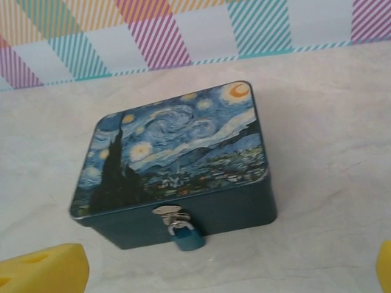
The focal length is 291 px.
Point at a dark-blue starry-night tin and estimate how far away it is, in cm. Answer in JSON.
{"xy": [179, 155], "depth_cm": 25.4}
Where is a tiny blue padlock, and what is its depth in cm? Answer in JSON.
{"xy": [187, 236], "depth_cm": 25.8}
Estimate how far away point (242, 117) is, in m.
0.264
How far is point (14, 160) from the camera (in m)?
0.446
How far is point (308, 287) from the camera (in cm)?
22.9
